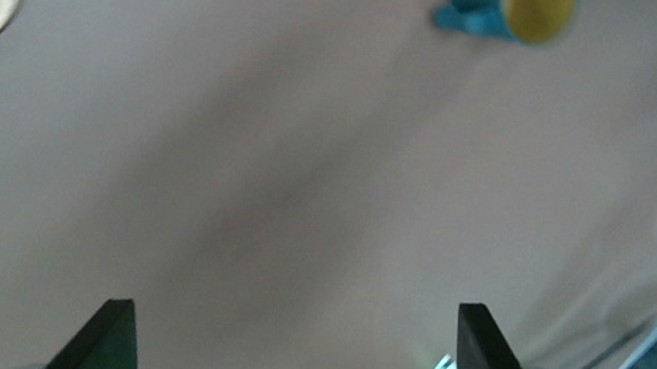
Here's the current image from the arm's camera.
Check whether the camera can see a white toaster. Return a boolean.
false
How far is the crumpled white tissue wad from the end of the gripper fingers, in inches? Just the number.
no crumpled white tissue wad in this image
